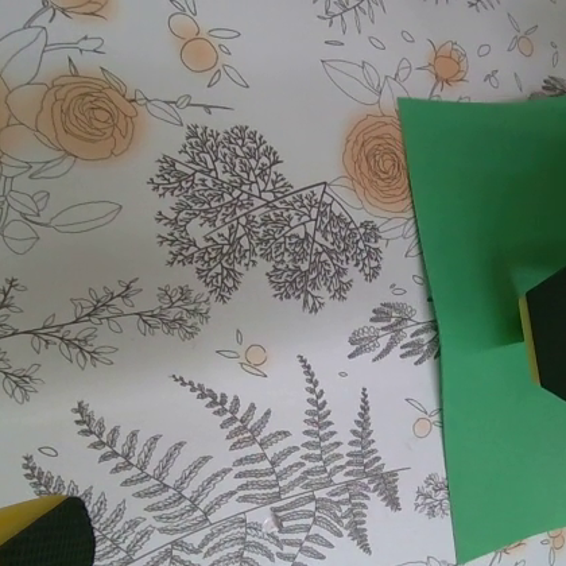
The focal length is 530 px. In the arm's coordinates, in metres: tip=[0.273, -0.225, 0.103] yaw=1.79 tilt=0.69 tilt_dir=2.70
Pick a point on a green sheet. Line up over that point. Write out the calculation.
Green sheet: at (524, 185)
Going straight down, the gripper lands at: (223, 448)
Error right in the image ≈ 0.135 m
Error up in the image ≈ 0.105 m
Image right, in the arm's axes = (cos(yaw), sin(yaw)) = (cos(1.79), sin(1.79)) = (-0.217, 0.976)
Image up, in the arm's axes = (-sin(yaw), cos(yaw)) = (-0.976, -0.217)
Move = error right × image right + error up × image up = 0.135 × (-0.217, 0.976) + 0.105 × (-0.976, -0.217) = (-0.132, 0.109) m
Target = tip + move = (0.273, -0.225) + (-0.132, 0.109) = (0.141, -0.116) m
Distance to move = √((-0.132)² + 0.109²) = 0.171 m
Already lined up (within 0.02 m)? 0.171 ≥ 0.02, so no
